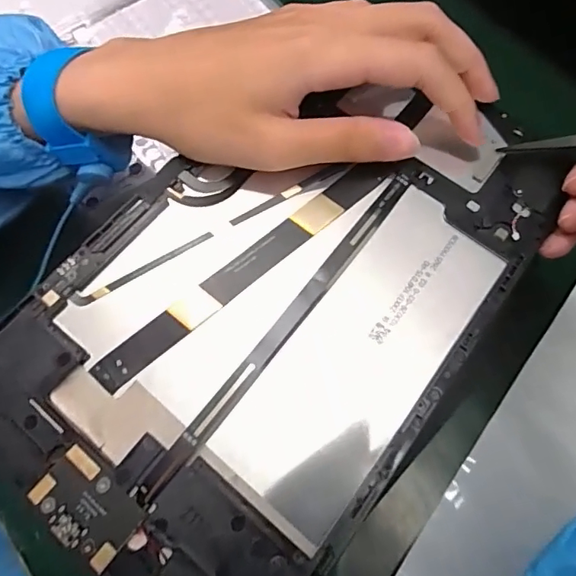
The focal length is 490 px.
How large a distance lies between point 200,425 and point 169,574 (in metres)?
0.04

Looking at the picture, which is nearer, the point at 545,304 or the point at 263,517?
the point at 263,517

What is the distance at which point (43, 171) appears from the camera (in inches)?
10.46

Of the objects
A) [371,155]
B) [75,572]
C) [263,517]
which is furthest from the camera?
[75,572]

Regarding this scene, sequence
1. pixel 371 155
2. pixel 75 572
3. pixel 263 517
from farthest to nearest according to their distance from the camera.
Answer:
1. pixel 75 572
2. pixel 371 155
3. pixel 263 517

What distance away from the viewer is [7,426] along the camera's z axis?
19.9 centimetres

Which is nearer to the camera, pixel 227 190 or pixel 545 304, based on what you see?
pixel 227 190

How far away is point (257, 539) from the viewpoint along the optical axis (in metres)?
0.18

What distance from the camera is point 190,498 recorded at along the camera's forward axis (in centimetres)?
18.4

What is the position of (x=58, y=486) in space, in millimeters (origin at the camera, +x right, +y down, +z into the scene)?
(-76, 65, 190)

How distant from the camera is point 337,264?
20.0 cm

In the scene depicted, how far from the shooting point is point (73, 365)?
7.98 inches

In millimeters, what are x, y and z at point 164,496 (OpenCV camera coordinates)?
(-40, 68, 185)

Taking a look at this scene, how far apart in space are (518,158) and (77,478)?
217 millimetres

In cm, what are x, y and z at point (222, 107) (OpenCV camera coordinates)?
(-2.5, -7.5, 19.6)

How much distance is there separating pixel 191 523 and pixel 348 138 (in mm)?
151

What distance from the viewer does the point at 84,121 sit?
8.70 inches

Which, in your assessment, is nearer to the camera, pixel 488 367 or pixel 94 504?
pixel 94 504

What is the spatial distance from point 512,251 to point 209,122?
13.7 cm

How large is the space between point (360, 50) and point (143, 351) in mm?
144

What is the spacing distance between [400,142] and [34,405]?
17.2cm

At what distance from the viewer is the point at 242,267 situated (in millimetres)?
209

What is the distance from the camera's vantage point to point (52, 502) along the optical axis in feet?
0.62
